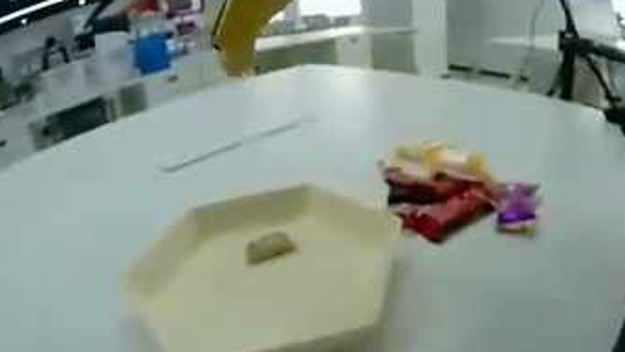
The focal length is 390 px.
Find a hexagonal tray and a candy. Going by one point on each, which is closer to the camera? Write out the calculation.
Hexagonal tray: at (195, 327), depth ≈ 25.9 cm
Candy: at (270, 250), depth ≈ 32.9 cm
Compare the depths: 25.9 < 32.9
Closer: hexagonal tray
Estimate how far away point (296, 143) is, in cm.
59.6
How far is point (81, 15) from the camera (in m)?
4.550
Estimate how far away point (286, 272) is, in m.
0.310
